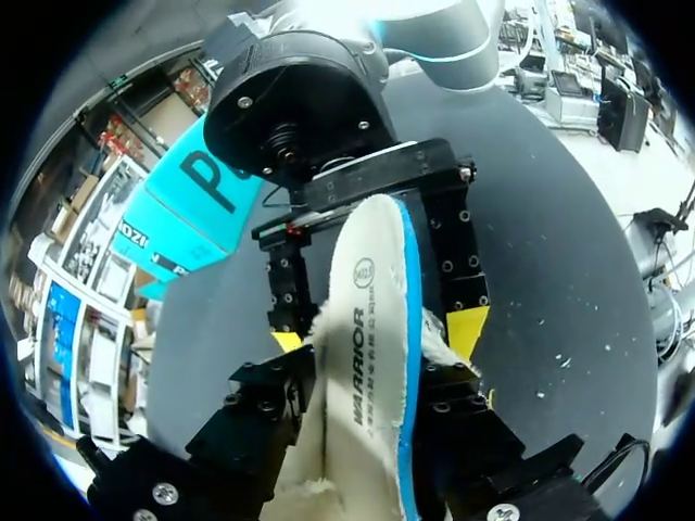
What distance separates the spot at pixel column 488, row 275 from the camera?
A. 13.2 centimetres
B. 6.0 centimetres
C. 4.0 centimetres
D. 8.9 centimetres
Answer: A
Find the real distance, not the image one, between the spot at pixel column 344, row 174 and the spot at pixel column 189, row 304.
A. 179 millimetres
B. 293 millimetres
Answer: B
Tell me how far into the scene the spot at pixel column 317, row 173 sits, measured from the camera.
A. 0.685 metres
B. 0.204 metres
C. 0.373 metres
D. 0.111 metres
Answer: D
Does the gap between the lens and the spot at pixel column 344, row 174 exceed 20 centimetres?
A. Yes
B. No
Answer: B
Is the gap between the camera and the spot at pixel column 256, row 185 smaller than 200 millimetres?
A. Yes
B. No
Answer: B
